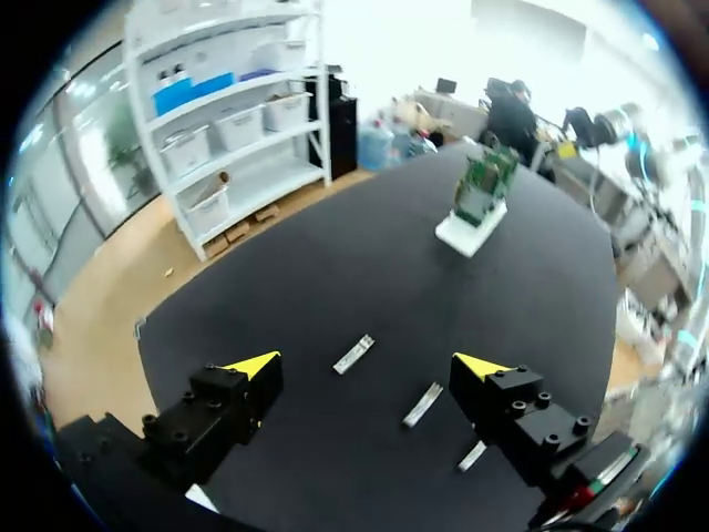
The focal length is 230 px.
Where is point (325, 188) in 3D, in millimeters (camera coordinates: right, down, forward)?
(-328, -666, 1792)

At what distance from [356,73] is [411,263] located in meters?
2.351

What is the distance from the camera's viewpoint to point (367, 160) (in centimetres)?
196.4

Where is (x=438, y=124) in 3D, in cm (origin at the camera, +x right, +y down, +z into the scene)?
(72.8, -147.1, 192.8)

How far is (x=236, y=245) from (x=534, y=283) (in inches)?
61.20

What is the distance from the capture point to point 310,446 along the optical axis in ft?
0.631

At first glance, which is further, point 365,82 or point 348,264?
point 365,82

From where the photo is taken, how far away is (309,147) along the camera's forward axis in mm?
1708

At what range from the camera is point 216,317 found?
0.282m

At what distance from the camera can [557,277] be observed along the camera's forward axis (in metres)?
0.350

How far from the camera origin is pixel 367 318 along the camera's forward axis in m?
0.297

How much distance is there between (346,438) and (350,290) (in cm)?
19.3

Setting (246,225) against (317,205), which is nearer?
(317,205)

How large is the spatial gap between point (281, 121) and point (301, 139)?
0.504 meters

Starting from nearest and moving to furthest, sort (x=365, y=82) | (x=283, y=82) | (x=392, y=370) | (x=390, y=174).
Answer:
(x=392, y=370)
(x=390, y=174)
(x=283, y=82)
(x=365, y=82)

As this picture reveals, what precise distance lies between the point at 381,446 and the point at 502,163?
453mm

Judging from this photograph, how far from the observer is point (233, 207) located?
1370mm

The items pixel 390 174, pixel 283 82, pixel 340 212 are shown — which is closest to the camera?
pixel 340 212

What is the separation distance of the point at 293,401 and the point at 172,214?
91.93 inches

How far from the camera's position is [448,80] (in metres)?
1.962

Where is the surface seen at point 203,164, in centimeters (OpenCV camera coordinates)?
(-93.0, -61.0, 99.4)

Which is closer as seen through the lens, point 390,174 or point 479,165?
point 479,165

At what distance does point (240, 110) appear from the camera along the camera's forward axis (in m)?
0.981
